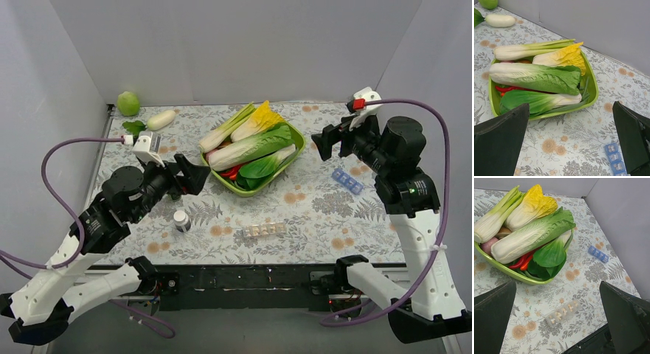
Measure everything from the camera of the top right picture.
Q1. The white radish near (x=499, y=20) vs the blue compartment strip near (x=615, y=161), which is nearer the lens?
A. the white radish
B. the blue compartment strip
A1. B

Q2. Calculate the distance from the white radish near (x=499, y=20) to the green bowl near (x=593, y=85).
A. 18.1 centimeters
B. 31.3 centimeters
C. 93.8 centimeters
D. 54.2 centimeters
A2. D

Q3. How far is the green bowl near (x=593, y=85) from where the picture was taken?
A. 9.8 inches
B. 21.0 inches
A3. B

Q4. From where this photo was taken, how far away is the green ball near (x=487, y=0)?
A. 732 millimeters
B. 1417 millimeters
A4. A

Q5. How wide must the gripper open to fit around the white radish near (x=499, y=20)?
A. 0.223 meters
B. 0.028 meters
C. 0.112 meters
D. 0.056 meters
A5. D

